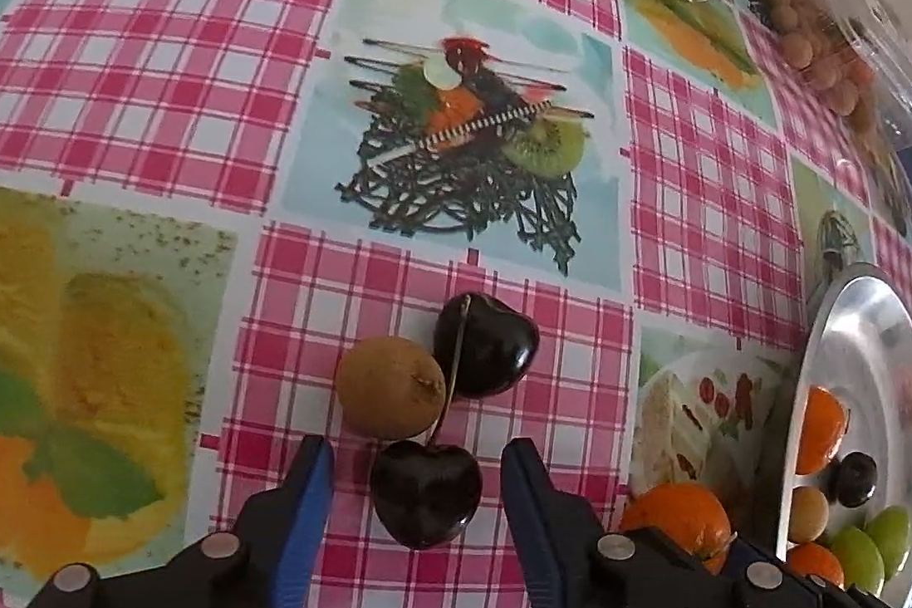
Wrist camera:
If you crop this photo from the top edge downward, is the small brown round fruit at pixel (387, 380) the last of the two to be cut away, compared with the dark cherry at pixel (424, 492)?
No.
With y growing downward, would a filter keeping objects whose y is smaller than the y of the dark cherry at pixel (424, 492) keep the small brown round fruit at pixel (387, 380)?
Yes.
